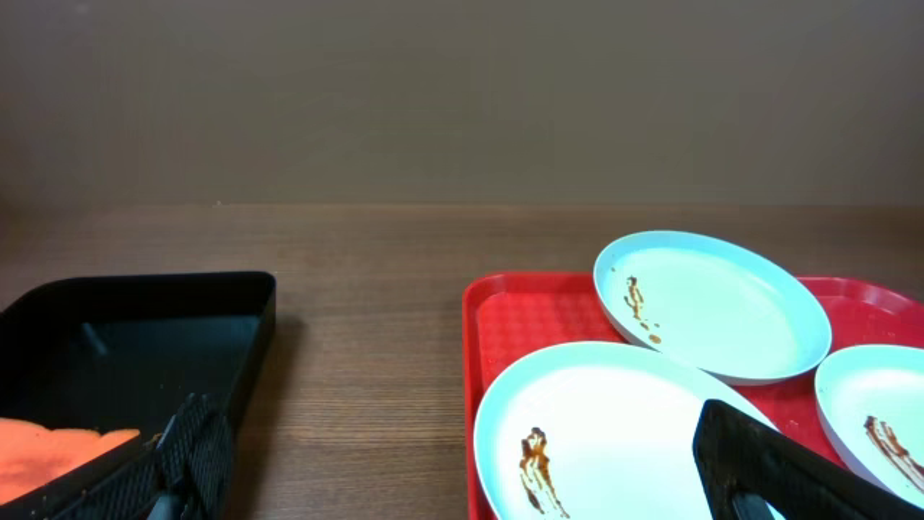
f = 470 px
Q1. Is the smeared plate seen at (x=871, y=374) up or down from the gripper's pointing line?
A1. Down

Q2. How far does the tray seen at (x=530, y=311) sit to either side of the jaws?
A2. Right: 5.9 centimetres

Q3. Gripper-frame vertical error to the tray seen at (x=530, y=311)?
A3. Down: 14.8 centimetres

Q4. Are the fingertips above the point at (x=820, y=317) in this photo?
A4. No

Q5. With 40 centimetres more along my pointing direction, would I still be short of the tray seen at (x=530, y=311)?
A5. No

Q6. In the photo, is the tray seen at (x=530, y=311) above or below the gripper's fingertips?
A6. Above

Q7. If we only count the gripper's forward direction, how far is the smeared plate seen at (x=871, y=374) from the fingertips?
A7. 20.1 centimetres

